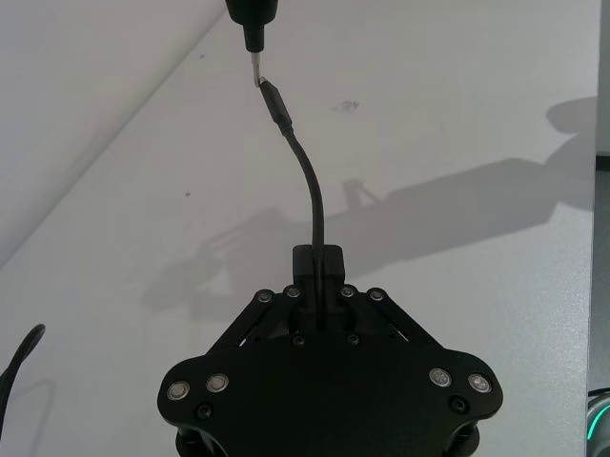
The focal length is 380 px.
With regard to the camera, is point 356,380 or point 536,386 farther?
point 536,386

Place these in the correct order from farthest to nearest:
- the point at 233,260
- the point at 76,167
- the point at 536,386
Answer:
1. the point at 76,167
2. the point at 233,260
3. the point at 536,386

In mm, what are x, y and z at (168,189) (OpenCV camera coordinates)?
(-145, -43, 399)

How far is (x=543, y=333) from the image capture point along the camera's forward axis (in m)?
0.23

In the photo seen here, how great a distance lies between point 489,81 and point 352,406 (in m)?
0.39

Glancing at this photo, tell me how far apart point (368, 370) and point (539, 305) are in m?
0.19

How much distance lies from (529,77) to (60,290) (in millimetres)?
501

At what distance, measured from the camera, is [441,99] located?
1.242ft

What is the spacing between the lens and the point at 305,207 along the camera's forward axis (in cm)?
34.3

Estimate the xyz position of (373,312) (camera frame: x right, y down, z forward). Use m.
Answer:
(0.027, 0.032, 0.145)

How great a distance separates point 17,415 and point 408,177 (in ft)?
1.21

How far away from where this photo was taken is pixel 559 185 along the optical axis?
0.966 feet

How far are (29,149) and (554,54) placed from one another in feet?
1.87

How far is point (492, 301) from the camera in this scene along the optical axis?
0.823 feet

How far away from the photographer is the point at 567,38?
0.40 meters

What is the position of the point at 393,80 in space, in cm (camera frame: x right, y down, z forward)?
(9.8, -16.6, 41.3)

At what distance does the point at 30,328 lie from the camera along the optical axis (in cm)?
33.1

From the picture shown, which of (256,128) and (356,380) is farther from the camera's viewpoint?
(256,128)

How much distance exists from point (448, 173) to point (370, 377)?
25.6 centimetres

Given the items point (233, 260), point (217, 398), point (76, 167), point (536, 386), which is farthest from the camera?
point (76, 167)

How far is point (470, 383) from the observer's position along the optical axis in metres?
0.10

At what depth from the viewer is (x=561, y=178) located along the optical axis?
297 millimetres

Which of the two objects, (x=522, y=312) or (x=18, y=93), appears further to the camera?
(x=18, y=93)
